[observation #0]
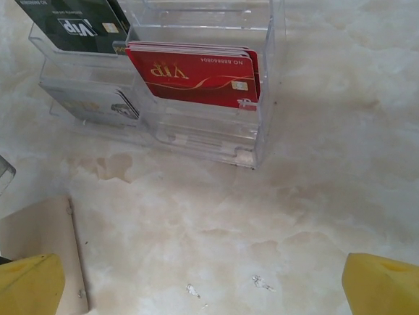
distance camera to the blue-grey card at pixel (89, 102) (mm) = 241
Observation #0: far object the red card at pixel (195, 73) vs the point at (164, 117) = point at (164, 117)
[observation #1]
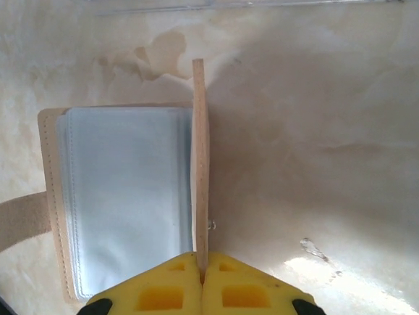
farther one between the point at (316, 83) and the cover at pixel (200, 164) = point at (316, 83)
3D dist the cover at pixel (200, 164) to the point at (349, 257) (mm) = 76
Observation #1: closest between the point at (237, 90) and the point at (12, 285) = point at (237, 90)
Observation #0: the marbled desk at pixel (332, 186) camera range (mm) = 206
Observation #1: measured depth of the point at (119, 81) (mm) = 185
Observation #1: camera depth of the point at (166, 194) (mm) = 135
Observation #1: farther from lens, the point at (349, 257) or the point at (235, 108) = point at (235, 108)
